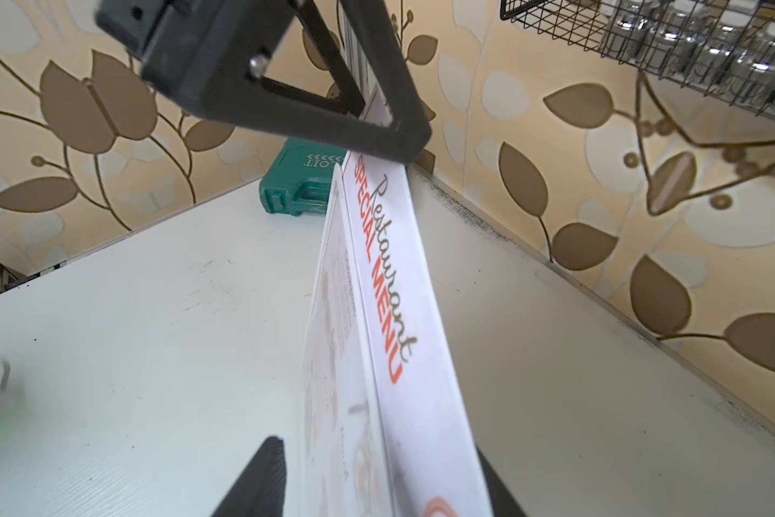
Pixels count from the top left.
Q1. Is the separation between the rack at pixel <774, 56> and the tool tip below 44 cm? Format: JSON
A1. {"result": true}

